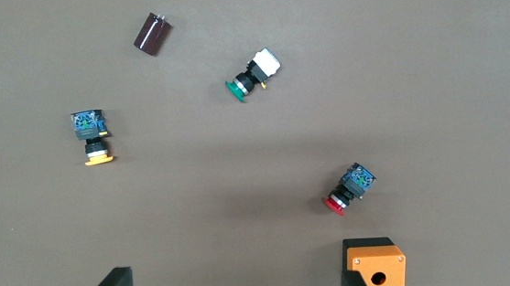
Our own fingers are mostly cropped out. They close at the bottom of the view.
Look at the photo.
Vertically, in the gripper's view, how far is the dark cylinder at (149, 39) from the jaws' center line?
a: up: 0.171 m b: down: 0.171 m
a

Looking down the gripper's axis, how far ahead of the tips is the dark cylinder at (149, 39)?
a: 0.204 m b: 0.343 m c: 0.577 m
b

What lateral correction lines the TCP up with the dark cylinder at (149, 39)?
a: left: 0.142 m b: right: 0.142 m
a

